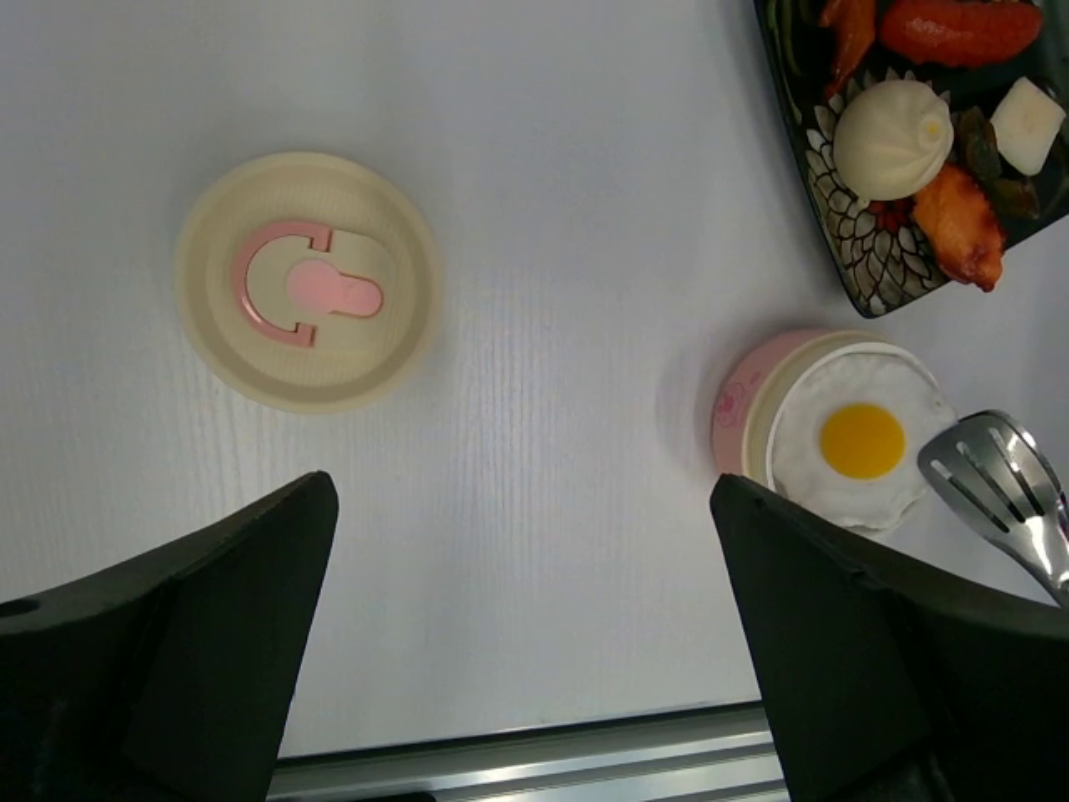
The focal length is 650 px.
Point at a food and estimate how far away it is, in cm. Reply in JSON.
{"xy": [896, 132], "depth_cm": 31.6}
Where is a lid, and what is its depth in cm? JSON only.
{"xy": [306, 263], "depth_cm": 28.6}
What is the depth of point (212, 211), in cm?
27.3
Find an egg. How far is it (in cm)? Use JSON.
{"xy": [856, 425], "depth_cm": 33.1}
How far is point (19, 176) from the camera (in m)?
0.269
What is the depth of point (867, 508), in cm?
34.1
